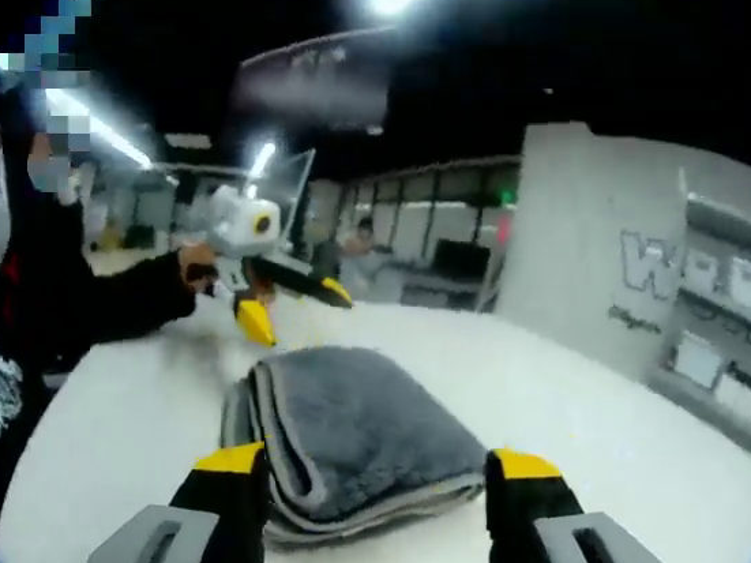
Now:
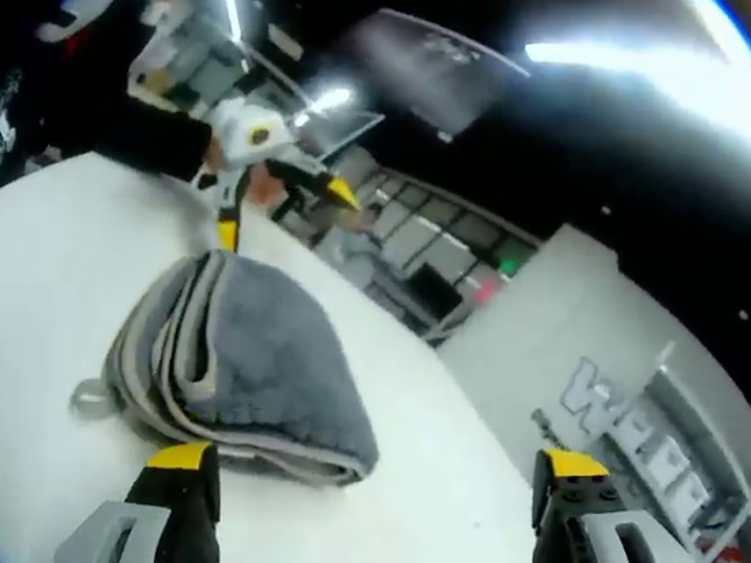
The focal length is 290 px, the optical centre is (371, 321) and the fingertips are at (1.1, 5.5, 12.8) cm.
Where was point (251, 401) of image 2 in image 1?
[360, 481]
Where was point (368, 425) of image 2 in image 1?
[471, 436]
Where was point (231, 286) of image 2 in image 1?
[289, 389]
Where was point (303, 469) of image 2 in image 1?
[433, 505]
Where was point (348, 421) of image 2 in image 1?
[452, 443]
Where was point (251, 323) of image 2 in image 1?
[325, 411]
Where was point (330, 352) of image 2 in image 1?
[407, 389]
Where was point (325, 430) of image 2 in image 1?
[434, 465]
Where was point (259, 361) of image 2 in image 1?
[350, 441]
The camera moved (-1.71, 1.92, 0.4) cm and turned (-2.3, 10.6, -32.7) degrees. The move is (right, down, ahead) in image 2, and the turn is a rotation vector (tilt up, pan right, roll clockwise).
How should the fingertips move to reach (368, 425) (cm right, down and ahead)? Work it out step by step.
Match in image 1: (471, 436)
Lens distortion: large, but it mostly cancels out here
Without the rotation = (471, 436) rotated by (2.3, -10.6, 32.7) degrees = (345, 440)
Parallax in x = 345 − 368 = -23 px
Pixels from centre = 345 − 371 = -26 px
Depth = (focal length × move right − pixels from centre × move ahead) ÷ parallax = (290 × (-1.71) − (-26) × 0.4) ÷ (-23) = (-495.9 − (-10.4)) ÷ (-23) = -485.5 ÷ (-23) = 21.1 cm
Right of the camera ≈ -0.2 cm
Down from the camera ≈ 8.0 cm
Offset = (right, down, depth) − fingertips = (-0.2, 8.0, 21.1) − (1.1, 5.5, 12.8) = (-1.3, 2.5, 8.3) cm
Is that point where the fingertips would close? no
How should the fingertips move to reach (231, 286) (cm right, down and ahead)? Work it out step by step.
Match in image 1: (289, 389)
Lens distortion: too large to triangulate
Depth by eye ≈ 19.6 cm
Right of the camera ≈ -10.5 cm
Down from the camera ≈ -2.5 cm
Offset = (right, down, depth) − fingertips = (-10.5, -2.5, 19.6) − (1.1, 5.5, 12.8) = (-11.6, -8.0, 6.8) cm
Is that point where the fingertips would close? no
